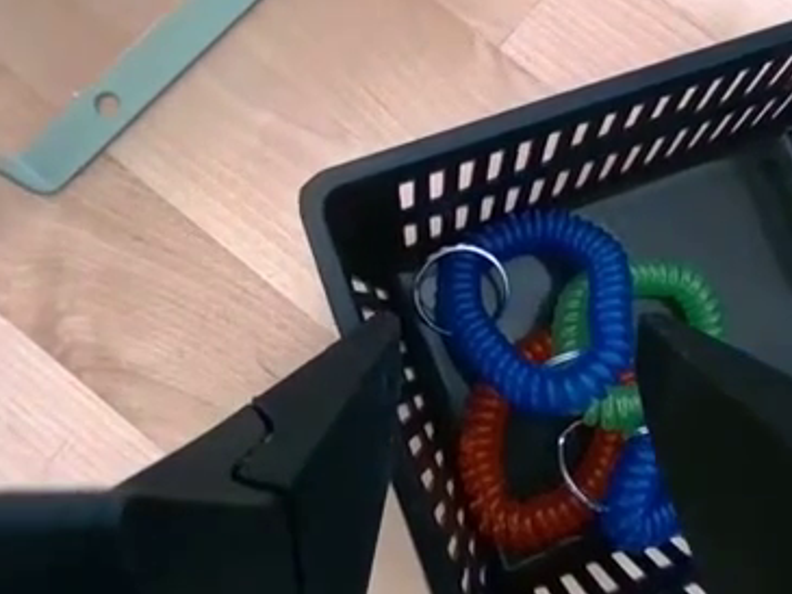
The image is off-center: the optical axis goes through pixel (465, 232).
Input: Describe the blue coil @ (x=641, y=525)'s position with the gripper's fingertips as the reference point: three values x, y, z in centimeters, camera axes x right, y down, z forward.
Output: (3.0, 4.9, 4.9)
